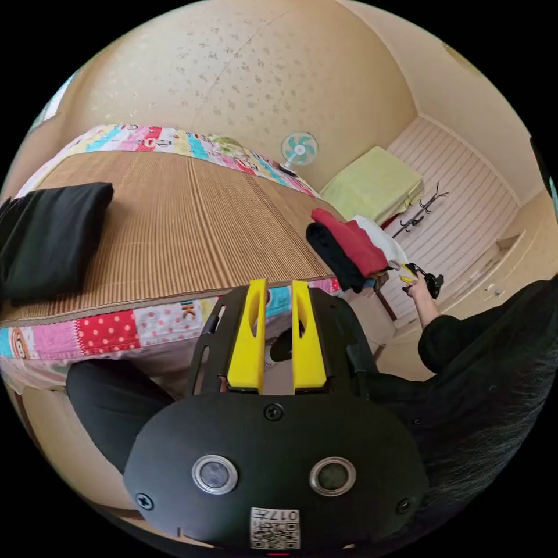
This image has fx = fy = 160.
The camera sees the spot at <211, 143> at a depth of 977 millimeters.
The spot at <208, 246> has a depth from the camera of 361 millimeters.
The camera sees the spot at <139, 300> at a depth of 206 millimeters.
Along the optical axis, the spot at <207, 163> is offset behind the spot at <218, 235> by 278 millimeters.
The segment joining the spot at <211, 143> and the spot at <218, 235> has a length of 1239 millimeters.
